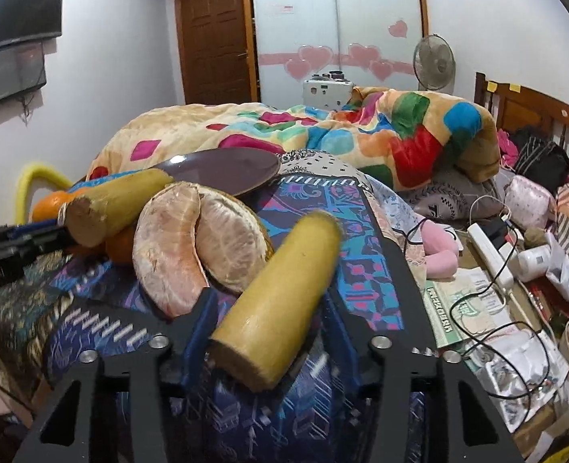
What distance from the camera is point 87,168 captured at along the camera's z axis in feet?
3.99

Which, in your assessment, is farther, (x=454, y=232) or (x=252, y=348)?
(x=454, y=232)

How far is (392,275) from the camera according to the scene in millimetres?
154

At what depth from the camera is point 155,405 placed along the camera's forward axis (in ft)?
0.15

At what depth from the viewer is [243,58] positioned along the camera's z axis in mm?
2147

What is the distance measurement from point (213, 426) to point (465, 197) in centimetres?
67.7

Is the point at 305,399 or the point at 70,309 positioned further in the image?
the point at 70,309

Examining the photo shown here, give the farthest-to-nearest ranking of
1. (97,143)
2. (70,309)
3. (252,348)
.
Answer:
(97,143), (70,309), (252,348)

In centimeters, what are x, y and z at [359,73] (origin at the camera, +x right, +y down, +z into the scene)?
(64.6, -130.8, 169.8)

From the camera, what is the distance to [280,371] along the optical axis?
9.0 centimetres

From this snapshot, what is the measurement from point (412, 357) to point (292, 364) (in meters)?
0.06

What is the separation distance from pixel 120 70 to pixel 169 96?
90.8 centimetres

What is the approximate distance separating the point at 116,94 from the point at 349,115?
1.73 m

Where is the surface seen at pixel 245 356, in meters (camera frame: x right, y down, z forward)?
(-0.014, 0.046, 0.082)

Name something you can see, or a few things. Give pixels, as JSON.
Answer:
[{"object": "bed", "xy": [275, 129]}]

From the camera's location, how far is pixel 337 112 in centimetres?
103.3

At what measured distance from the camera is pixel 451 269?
359 mm

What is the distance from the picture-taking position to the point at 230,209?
0.543 ft
